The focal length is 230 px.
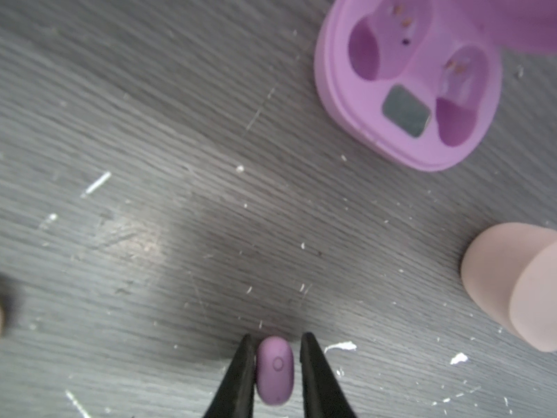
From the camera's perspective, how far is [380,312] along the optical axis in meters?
0.107

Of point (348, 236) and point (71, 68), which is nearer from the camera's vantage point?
point (71, 68)

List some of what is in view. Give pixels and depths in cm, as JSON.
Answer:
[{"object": "closed peach case", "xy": [535, 289], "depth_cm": 8.7}, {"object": "lilac charging case", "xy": [407, 77], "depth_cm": 6.3}, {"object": "lilac earbud", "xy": [274, 369], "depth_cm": 8.9}]

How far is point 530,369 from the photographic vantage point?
0.145 m

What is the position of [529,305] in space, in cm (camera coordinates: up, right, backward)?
(-3.5, 9.6, -8.8)

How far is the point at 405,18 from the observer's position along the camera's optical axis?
6.0 centimetres

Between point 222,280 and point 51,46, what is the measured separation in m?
0.079

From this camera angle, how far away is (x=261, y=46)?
70mm

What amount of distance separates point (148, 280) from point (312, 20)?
95 mm

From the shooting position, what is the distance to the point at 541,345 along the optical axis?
9.7 centimetres

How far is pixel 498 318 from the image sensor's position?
9.6cm

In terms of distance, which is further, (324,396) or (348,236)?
(348,236)

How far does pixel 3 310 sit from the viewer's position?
74mm

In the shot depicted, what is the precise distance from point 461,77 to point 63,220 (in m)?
0.124

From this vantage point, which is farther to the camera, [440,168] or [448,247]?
[448,247]

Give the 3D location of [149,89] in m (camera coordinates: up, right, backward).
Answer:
(0.032, -0.037, -0.068)

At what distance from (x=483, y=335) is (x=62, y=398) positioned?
19.7 centimetres

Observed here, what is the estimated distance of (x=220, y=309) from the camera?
0.295 ft
